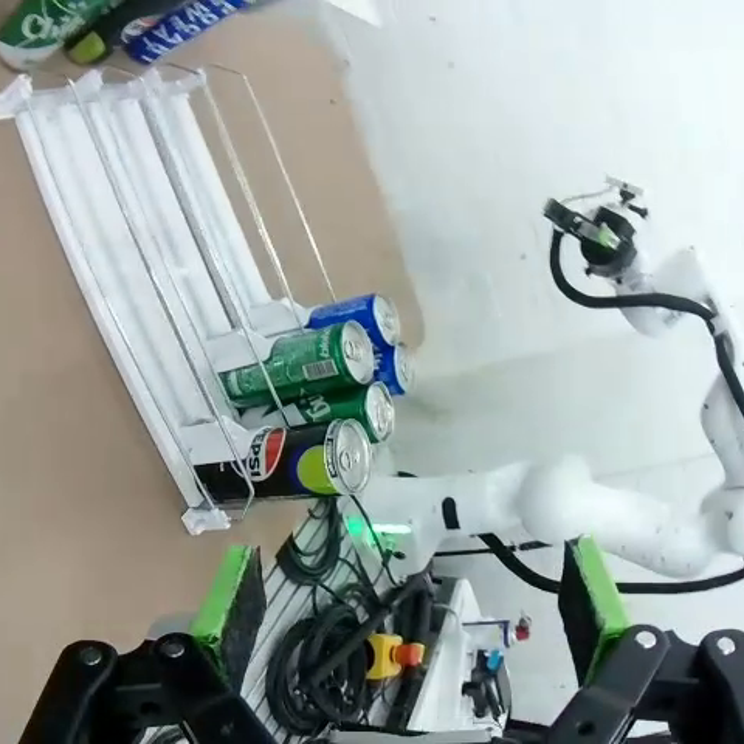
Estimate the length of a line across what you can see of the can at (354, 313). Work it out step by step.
Actual span ≈ 7.0 cm
Edge pixels: (327, 305), (399, 328)
Span in pixels = √((399 − 327)² + (328 − 305)²) = 76 px
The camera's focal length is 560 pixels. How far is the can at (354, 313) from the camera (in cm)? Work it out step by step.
Depth = focal length × actual span ÷ span in pixels = 560 × 7.0 ÷ 76 = 51.6 cm
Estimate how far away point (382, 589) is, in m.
0.968
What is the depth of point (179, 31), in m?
0.440
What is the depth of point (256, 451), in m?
0.407
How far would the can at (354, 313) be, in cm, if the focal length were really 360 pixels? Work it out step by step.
Depth = focal length × actual span ÷ span in pixels = 360 × 7.0 ÷ 76 = 33.2 cm
